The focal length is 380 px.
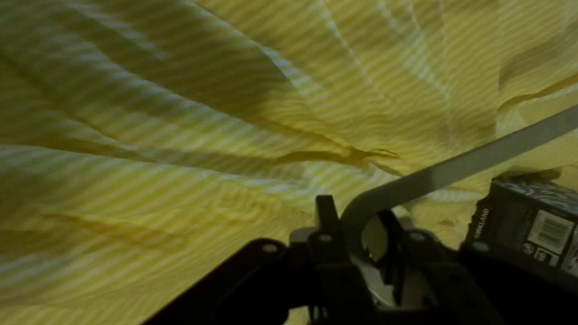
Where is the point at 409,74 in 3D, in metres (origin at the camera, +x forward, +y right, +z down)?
(0.288, 0.090, -0.065)

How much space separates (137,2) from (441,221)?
0.343 m

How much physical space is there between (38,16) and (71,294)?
0.152 m

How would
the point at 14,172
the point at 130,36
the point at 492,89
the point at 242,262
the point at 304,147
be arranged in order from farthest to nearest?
1. the point at 492,89
2. the point at 304,147
3. the point at 130,36
4. the point at 14,172
5. the point at 242,262

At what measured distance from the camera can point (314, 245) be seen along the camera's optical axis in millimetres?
125

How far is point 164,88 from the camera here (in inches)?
8.92

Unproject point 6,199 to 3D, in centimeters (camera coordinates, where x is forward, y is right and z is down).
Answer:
(19.5, -14.6, 1.9)

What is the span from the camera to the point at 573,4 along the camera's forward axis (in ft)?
1.311

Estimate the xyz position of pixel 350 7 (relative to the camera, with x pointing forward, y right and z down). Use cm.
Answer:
(26.3, 4.2, -10.5)

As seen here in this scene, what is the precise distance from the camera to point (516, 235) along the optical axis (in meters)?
0.447

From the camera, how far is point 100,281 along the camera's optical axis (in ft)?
0.684

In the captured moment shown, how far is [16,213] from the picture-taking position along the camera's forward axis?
20.0 centimetres

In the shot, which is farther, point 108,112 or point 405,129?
point 405,129

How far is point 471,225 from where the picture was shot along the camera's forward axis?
49.1cm

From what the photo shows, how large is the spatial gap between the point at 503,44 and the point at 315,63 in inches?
8.46

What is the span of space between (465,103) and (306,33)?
17.6cm

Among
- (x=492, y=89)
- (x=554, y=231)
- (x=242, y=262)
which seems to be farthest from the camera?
(x=554, y=231)

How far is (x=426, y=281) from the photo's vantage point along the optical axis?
3.89 inches

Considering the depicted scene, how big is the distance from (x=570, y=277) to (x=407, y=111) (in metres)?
0.209

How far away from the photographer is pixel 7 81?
0.698 feet

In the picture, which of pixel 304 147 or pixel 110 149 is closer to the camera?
pixel 110 149

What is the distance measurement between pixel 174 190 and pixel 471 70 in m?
0.269

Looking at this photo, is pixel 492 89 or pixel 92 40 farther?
pixel 492 89
